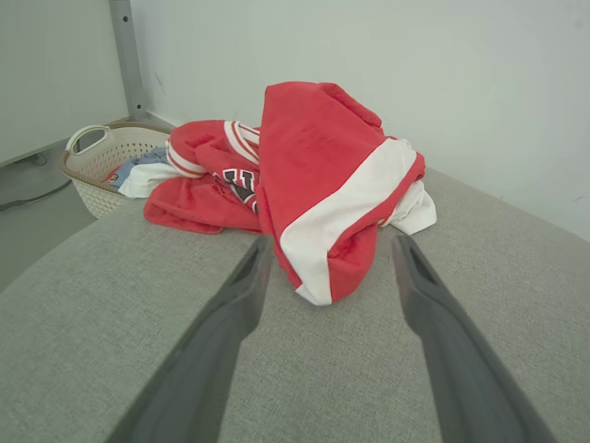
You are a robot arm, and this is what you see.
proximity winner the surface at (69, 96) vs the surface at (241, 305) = surface at (241, 305)
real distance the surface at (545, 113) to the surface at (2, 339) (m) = 0.697
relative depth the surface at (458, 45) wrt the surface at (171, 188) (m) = 0.164
